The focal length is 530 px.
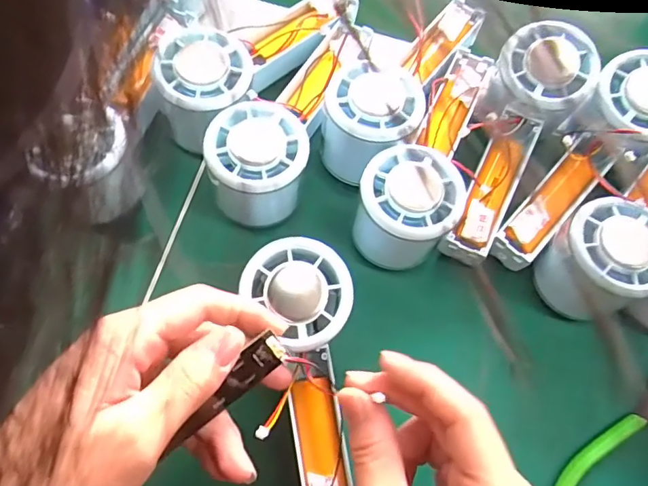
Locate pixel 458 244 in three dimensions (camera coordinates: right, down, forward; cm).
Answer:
(8.0, 0.1, 31.7)

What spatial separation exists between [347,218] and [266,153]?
79mm

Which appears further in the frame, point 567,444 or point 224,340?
point 567,444

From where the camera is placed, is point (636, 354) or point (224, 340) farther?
point (636, 354)

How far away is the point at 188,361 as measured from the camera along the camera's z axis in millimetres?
230

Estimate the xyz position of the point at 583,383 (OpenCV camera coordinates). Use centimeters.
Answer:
(15.7, 8.5, 32.1)

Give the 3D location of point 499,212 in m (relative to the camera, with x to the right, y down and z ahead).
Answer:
(0.106, -0.019, 0.322)

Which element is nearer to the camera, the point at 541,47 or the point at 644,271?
the point at 644,271

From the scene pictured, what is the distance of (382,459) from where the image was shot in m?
0.226

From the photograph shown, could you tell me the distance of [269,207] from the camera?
33.9 centimetres

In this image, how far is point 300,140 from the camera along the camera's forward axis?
30.3cm

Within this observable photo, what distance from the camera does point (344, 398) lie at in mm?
240

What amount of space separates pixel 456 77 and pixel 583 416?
224mm

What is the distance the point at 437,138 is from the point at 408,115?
36mm

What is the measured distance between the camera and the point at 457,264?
0.344m

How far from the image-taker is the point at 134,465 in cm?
20.3

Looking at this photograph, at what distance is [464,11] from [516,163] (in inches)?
4.73

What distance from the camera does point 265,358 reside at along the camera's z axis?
0.256 m

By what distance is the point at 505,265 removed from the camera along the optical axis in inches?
13.50

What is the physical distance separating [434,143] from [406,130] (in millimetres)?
30

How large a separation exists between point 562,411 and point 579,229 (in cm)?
11.2

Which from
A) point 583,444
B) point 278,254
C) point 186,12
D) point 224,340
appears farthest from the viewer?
point 186,12

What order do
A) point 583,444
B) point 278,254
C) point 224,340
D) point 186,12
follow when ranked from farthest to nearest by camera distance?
point 186,12, point 583,444, point 278,254, point 224,340
